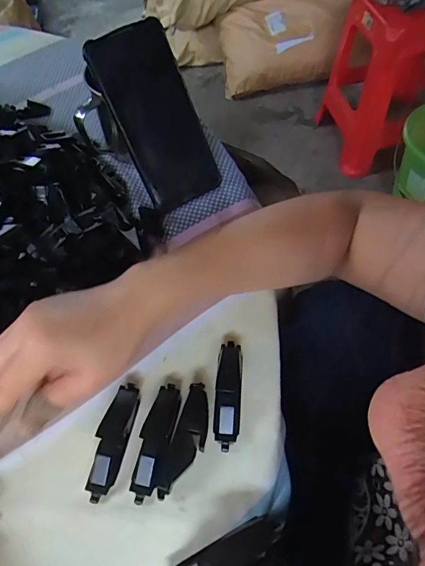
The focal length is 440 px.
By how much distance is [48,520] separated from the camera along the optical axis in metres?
0.297

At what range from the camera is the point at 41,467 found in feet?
1.038

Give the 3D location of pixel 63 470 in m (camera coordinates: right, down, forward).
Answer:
(-0.107, 0.135, 0.316)

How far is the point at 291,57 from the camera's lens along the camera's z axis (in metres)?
1.787

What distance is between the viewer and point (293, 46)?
175.3 cm

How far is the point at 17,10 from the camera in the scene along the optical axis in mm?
1135

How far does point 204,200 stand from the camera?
44.9 cm

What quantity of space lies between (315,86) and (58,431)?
1963mm

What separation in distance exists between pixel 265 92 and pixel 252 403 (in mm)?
1808

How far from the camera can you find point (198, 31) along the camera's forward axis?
2029 mm

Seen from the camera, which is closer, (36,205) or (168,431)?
(168,431)

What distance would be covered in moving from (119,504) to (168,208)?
0.272 m

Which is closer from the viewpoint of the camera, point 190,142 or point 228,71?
point 190,142

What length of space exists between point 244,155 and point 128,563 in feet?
2.133

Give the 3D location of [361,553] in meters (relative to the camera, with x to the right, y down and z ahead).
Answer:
(0.110, 0.200, 0.323)

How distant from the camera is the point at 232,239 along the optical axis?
0.317 meters

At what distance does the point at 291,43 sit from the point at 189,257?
1.720 metres

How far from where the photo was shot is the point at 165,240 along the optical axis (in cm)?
42.3

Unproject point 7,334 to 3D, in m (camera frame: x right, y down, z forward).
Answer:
(-0.129, 0.033, 0.277)

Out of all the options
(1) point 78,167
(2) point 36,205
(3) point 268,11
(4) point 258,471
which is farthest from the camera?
(3) point 268,11

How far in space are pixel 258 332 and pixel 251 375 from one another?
3.7 cm

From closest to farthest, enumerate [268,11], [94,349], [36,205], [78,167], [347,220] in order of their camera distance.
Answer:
[94,349], [347,220], [36,205], [78,167], [268,11]

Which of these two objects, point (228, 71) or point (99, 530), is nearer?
point (99, 530)
